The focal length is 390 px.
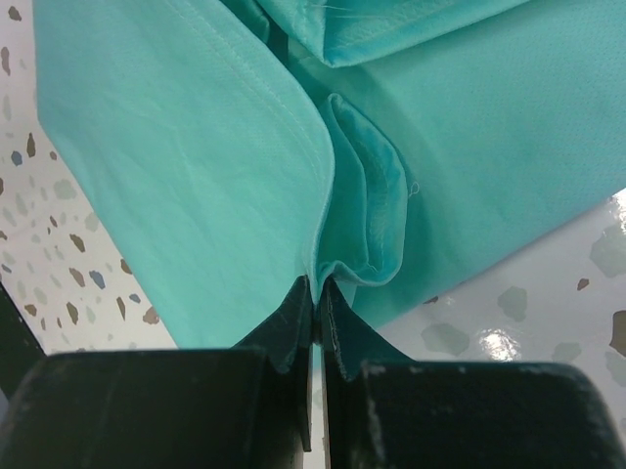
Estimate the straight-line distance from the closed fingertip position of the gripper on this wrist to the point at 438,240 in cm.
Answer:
5.5

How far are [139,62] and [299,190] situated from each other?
0.377ft

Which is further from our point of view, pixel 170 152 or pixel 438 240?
pixel 170 152

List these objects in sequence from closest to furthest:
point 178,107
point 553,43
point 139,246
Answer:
point 553,43 → point 178,107 → point 139,246

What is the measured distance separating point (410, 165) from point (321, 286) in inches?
2.55

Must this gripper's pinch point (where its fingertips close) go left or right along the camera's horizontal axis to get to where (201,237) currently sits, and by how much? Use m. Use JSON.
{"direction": "left", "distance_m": 0.066}

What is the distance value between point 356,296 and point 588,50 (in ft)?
0.413

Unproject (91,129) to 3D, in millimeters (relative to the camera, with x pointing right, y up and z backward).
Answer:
(-143, 69, -238)

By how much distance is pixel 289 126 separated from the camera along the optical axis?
15.7 centimetres

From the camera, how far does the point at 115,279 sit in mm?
282

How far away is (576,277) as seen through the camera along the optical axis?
14.5 cm

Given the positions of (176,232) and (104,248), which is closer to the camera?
(176,232)

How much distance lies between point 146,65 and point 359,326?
181 mm

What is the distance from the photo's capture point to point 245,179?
18.6 cm

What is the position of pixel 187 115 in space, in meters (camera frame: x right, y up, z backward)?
(-0.067, 0.063, -0.192)

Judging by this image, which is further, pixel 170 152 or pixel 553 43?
pixel 170 152

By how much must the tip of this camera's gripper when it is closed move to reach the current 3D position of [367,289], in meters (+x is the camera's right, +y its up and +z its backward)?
(0.023, -0.005, -0.027)

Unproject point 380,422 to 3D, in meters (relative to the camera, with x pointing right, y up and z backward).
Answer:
(0.005, -0.015, -0.031)

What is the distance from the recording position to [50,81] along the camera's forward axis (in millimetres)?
244

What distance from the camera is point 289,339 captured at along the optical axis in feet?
0.281

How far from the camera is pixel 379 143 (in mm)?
157

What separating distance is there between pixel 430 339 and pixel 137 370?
0.537 feet

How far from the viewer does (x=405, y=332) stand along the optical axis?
183mm

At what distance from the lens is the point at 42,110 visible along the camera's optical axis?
0.260 metres

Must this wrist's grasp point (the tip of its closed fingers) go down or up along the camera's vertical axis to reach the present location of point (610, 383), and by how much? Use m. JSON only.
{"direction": "down", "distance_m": 0.038}

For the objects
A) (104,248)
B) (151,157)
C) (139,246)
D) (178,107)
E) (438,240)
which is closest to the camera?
(438,240)

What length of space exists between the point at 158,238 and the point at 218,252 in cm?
5.0
